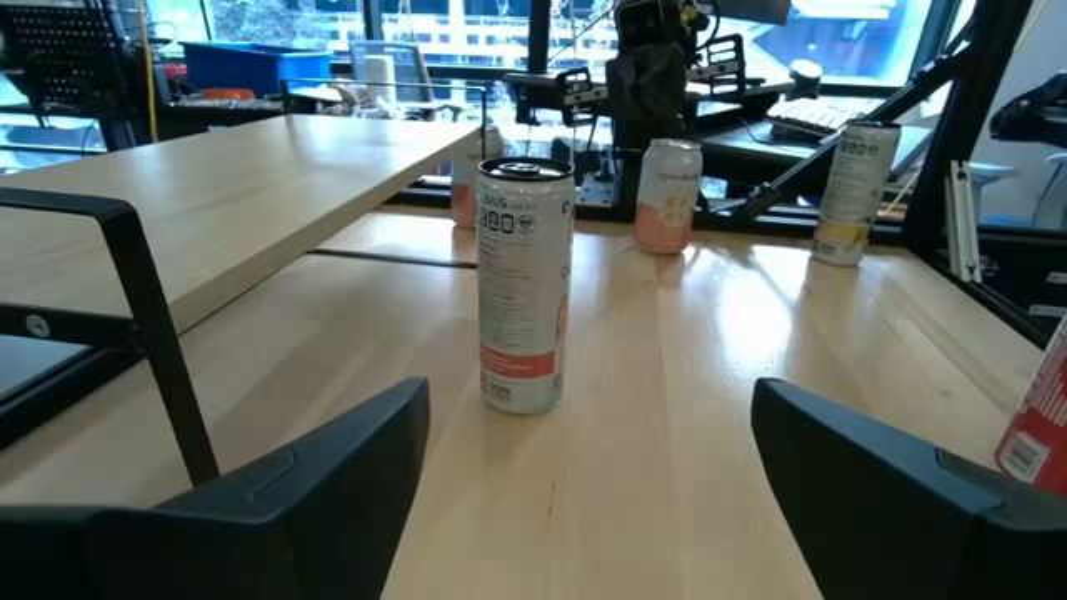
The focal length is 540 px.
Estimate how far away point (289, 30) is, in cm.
295.5
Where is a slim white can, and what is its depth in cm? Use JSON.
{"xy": [672, 164], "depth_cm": 57.8}
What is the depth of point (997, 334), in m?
0.48
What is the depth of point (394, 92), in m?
2.48
